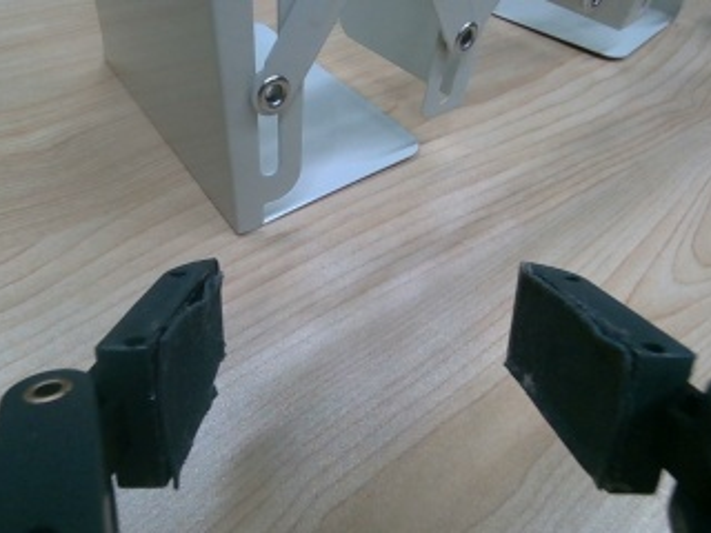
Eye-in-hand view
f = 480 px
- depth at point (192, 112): 149 millimeters
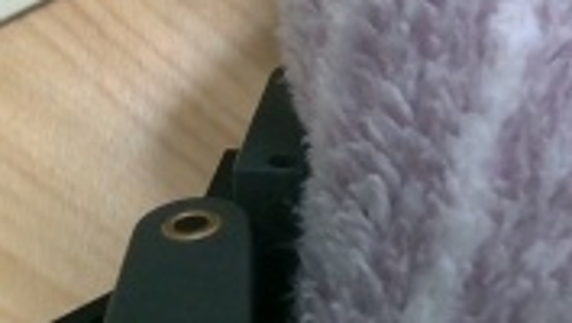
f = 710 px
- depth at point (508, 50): 65 millimeters
